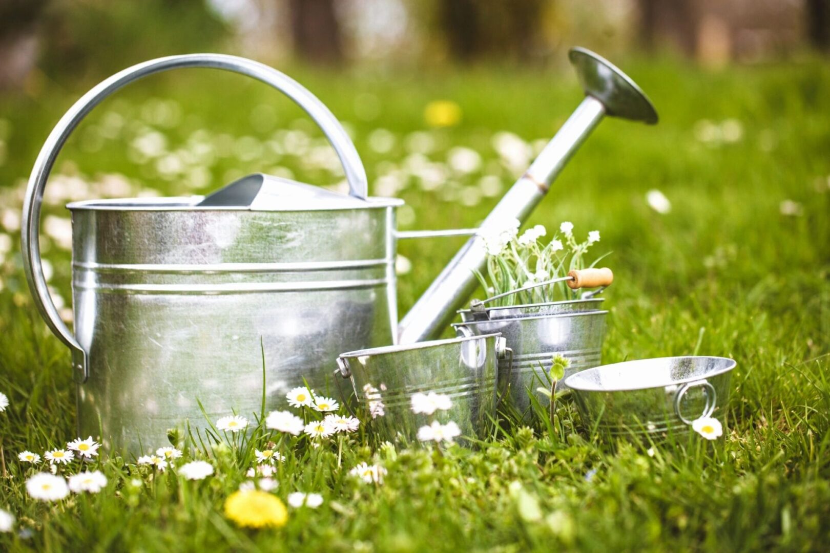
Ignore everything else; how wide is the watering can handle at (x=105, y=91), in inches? 8.4
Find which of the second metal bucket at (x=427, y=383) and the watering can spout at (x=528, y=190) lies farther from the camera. watering can spout
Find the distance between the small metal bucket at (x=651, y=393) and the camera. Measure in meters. 0.728
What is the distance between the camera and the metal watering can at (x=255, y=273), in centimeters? 79.8
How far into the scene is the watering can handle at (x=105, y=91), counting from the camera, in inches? 32.0
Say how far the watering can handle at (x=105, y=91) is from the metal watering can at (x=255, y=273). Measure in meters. 0.160
